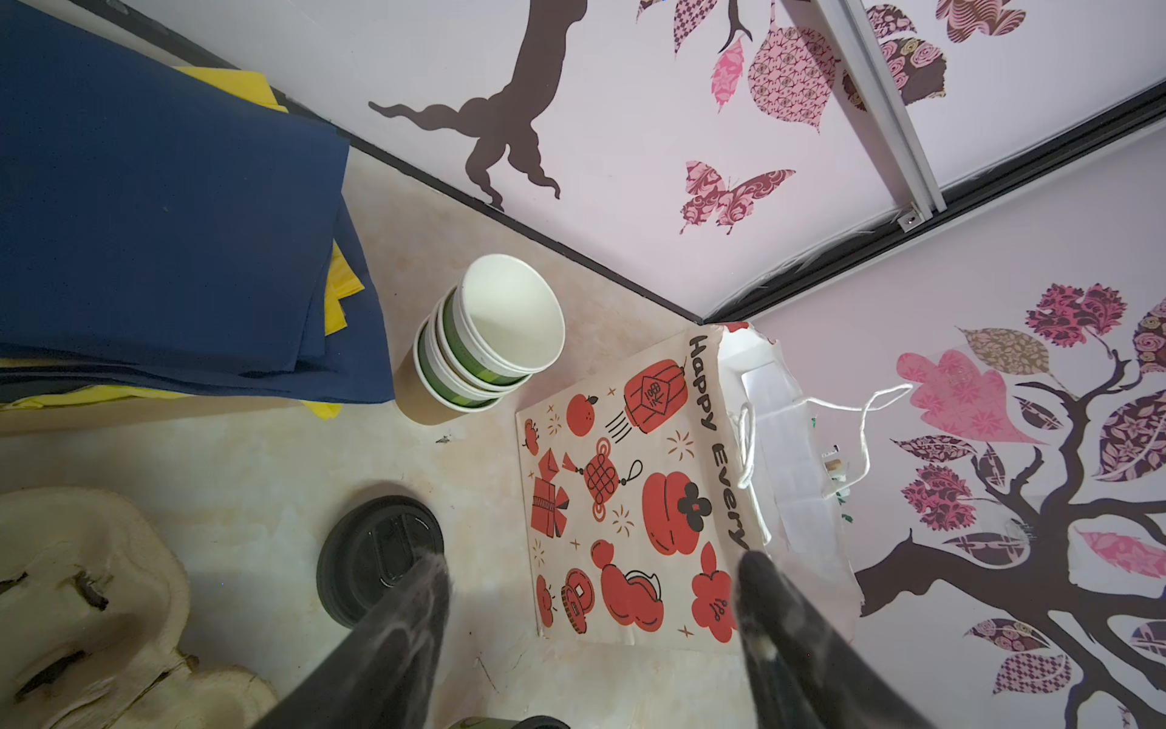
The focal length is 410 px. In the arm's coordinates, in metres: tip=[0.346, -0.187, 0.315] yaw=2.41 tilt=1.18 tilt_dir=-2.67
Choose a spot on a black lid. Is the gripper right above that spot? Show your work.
Black lid: at (374, 545)
Going straight down, the gripper lands at: (296, 618)
Error right in the picture ≈ 0.029 m
Error up in the picture ≈ 0.044 m
Picture right, in the arm's axes = (cos(yaw), sin(yaw)) = (cos(2.41), sin(2.41)) = (-0.744, 0.668)
Picture up, in the arm's axes = (-sin(yaw), cos(yaw)) = (-0.668, -0.744)
Move = error right × picture right + error up × picture up = 0.029 × (-0.744, 0.668) + 0.044 × (-0.668, -0.744) = (-0.051, -0.013) m
Goal = tip + move = (0.346, -0.187) + (-0.051, -0.013) = (0.295, -0.200) m
Length of the move = √((-0.051)² + (-0.013)²) = 0.053 m
Lined up (within 0.02 m)? 0.053 ≥ 0.02, so no
